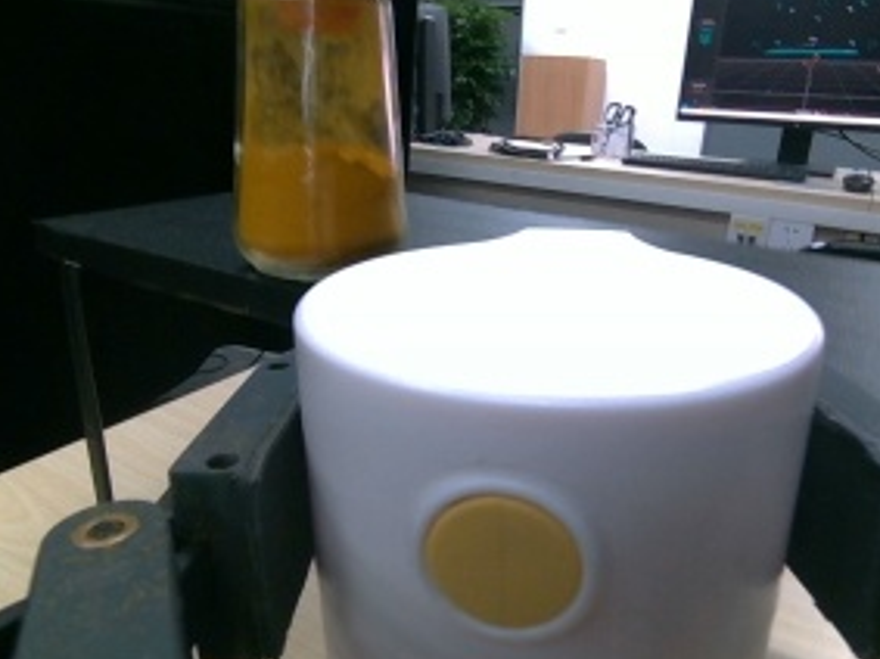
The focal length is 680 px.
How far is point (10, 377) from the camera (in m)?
1.291
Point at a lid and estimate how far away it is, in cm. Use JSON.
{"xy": [545, 315], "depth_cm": 7.1}
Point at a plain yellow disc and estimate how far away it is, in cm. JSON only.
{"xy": [505, 567], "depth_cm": 6.1}
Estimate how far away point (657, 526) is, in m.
0.061
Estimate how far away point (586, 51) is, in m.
4.084
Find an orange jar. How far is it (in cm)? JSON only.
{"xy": [318, 150], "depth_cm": 23.7}
